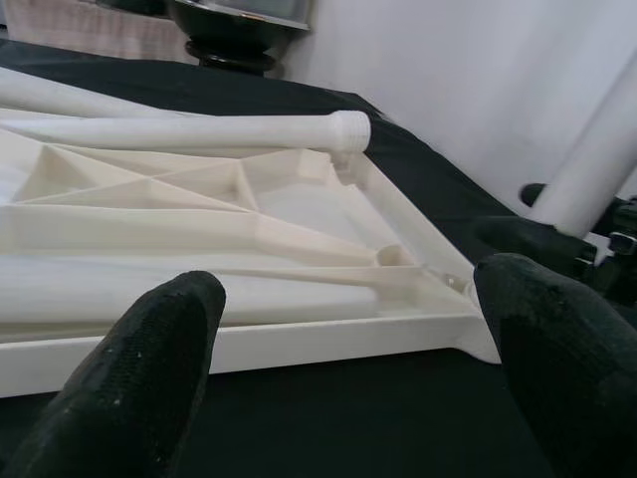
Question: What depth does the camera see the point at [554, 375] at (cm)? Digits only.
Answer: 6.9

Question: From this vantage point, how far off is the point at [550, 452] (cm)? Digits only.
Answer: 7.2

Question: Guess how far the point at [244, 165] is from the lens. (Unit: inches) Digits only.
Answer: 15.1

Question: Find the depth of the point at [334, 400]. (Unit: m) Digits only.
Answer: 0.219

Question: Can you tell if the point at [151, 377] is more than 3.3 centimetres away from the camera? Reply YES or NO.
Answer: YES.

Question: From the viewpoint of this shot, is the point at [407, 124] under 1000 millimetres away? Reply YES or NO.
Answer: YES.

